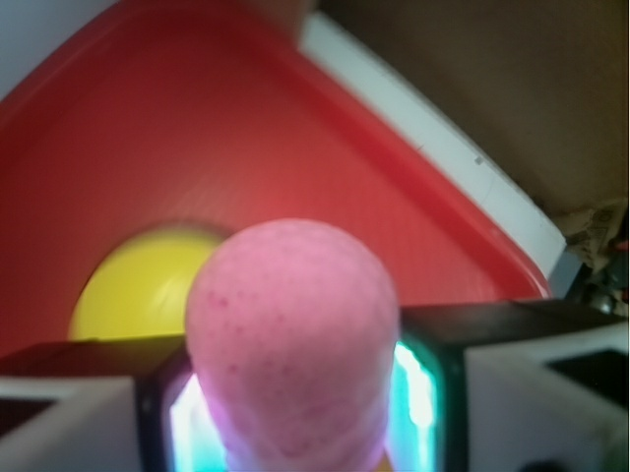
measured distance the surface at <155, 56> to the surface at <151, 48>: 0.2 inches
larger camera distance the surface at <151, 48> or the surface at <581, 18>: the surface at <151, 48>
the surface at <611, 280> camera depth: 6.7 inches
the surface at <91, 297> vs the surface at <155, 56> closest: the surface at <91, 297>
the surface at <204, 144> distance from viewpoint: 6.2 inches
